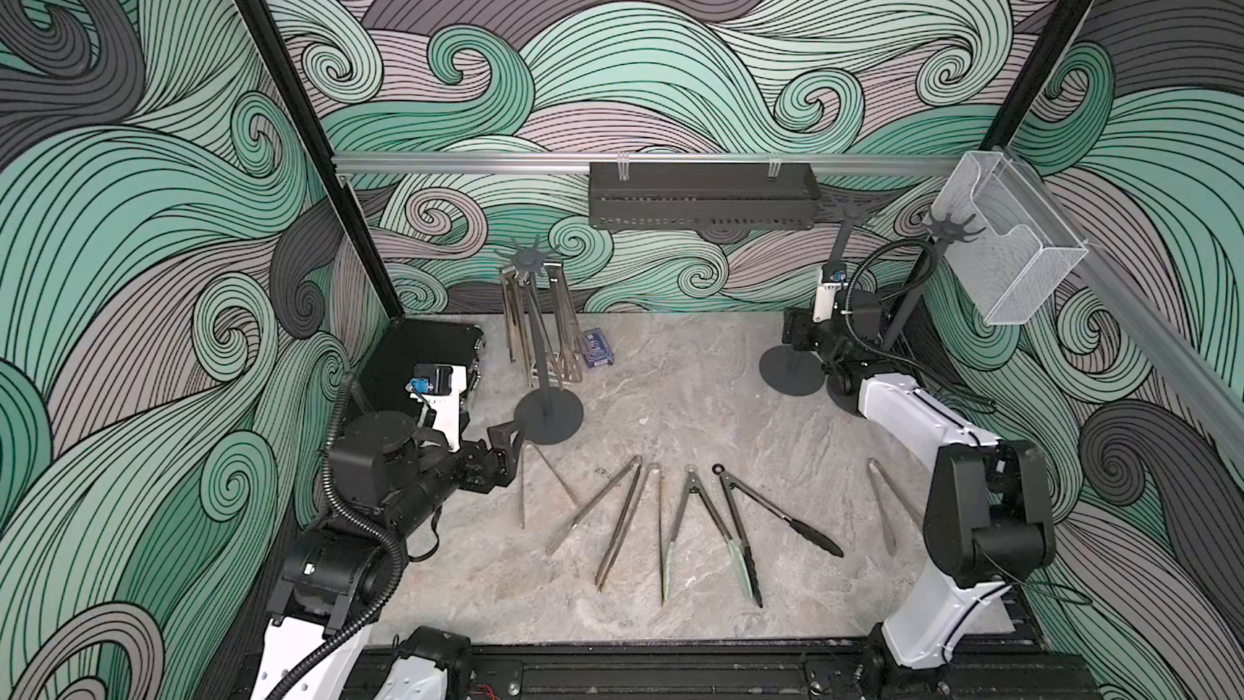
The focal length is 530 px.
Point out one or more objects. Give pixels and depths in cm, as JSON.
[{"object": "black tipped tongs", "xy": [733, 486], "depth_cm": 95.2}, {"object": "aluminium rail", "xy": [828, 161], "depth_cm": 96.5}, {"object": "blue card box", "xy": [598, 352], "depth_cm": 114.4}, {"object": "green tipped tongs", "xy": [692, 487], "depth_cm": 94.9}]
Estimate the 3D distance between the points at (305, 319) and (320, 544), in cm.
63.0
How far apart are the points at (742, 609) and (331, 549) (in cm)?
62.8
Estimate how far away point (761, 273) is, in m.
1.203
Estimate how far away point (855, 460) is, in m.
0.991
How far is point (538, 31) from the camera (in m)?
0.827
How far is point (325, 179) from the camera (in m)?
0.978
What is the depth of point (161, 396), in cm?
64.4
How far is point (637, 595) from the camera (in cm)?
84.1
